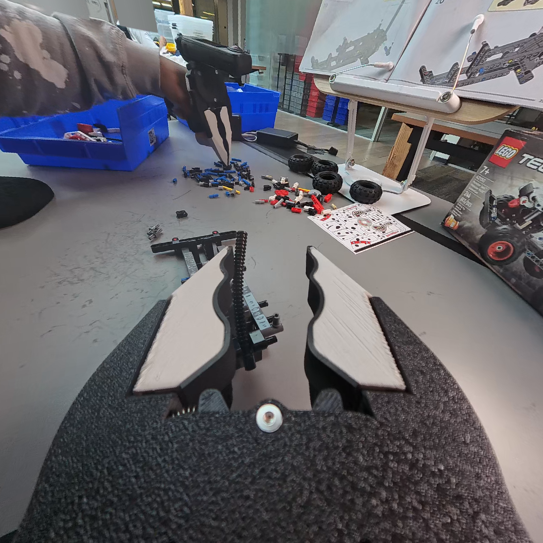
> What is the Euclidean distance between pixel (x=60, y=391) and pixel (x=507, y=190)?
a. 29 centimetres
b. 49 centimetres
b
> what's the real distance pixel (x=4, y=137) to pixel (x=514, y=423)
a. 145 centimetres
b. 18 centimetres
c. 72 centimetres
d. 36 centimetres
c
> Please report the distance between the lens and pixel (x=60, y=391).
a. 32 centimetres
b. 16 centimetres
b
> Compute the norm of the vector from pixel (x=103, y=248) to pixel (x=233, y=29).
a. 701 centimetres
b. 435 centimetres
a
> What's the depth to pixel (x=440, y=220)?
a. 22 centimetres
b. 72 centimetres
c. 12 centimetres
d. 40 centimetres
d
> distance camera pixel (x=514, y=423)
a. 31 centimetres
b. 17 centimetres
b
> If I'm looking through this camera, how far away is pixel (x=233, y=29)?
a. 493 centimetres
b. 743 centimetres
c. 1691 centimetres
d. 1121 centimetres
a
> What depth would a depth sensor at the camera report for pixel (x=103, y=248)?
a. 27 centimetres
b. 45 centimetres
a
